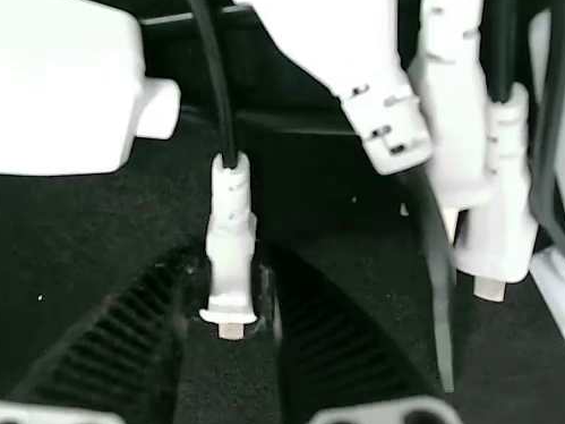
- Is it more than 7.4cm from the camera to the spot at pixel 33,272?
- yes
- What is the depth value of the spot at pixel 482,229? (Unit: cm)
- 11.3cm, roughly.
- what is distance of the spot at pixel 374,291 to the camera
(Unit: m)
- Close to 0.152m.
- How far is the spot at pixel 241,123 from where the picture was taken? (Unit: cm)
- The camera is 11.1cm from the spot at pixel 241,123.
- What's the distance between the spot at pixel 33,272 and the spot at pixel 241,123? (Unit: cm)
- Roughly 7.9cm.
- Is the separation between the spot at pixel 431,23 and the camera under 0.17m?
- yes
